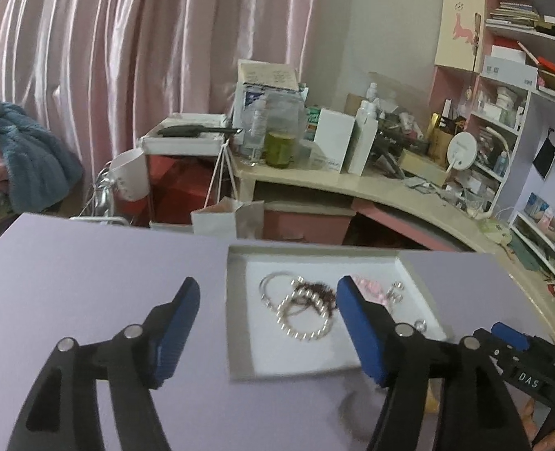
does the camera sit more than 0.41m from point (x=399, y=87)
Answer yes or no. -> Yes
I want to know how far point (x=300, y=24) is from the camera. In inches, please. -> Approximately 27.2in
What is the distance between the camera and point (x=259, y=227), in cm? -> Approximately 71.3cm
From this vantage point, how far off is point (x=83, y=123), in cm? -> Approximately 71.5cm
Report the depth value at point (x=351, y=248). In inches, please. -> Approximately 15.3in
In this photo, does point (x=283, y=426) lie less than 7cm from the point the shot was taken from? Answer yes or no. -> No
